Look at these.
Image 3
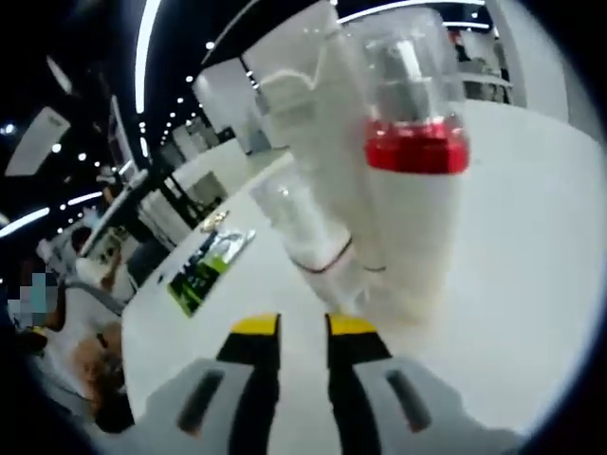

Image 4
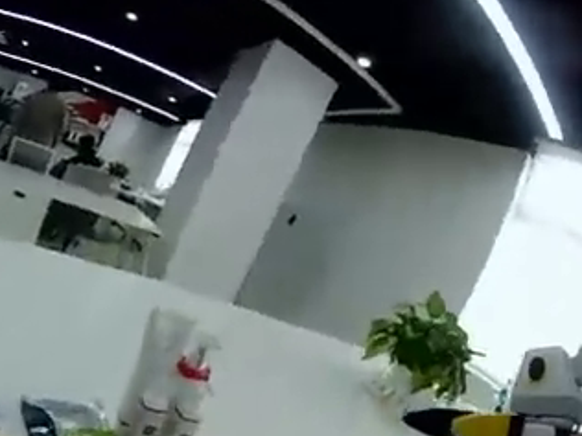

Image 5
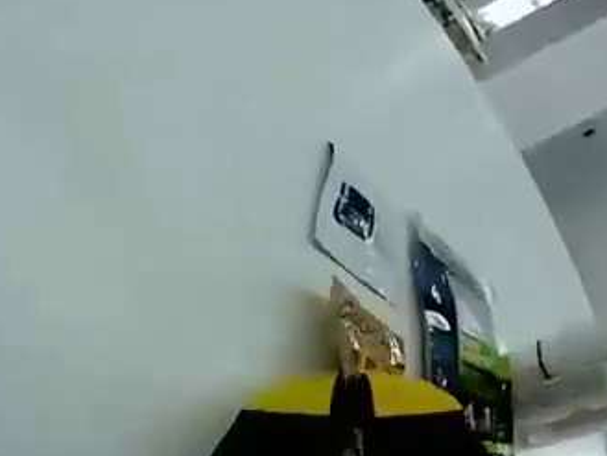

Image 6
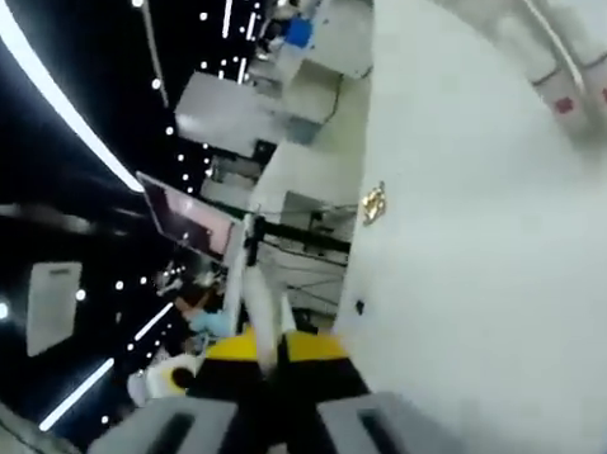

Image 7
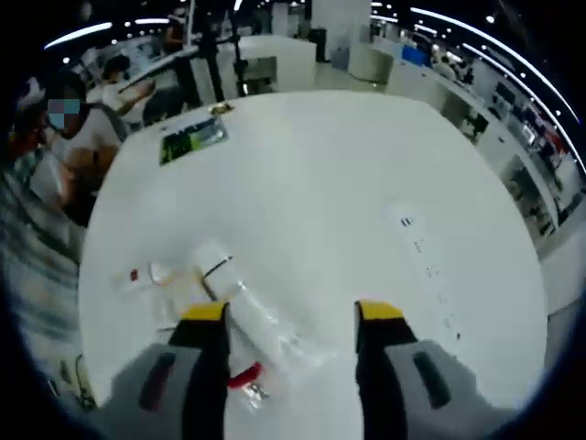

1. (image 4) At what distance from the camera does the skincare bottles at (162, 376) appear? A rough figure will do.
I'd say 382 millimeters.
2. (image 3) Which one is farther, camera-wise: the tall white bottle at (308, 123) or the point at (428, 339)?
I'd go with the point at (428, 339).
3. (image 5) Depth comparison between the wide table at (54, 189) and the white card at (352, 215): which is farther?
I'd go with the white card.
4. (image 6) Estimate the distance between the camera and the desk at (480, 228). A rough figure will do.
I'd say 216 millimeters.
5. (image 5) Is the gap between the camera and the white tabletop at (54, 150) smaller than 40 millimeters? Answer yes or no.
no
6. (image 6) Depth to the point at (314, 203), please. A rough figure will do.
About 2014 millimeters from the camera.
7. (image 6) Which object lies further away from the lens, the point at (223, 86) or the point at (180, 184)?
The point at (180, 184) is the more distant one.
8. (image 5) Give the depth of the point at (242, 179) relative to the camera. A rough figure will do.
It's 134 millimeters away.
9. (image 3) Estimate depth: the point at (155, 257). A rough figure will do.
About 1464 millimeters.
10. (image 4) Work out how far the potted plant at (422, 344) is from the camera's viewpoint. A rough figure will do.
Its depth is about 1072 millimeters.
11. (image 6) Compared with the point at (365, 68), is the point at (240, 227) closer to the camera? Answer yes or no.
yes
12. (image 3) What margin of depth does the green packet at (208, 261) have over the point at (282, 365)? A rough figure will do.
My estimate is 150 millimeters.
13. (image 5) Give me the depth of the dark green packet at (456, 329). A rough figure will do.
Estimated at 199 millimeters.
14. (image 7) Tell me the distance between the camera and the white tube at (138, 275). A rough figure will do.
Maybe 168 millimeters.
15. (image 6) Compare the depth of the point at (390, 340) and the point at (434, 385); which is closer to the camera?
The closer one is the point at (434, 385).
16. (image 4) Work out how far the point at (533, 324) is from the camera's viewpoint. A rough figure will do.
Somewhere near 2079 millimeters.
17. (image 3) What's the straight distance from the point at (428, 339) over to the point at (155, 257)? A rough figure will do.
Roughly 2015 millimeters in a straight line.
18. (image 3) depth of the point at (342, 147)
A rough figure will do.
Somewhere near 76 millimeters.
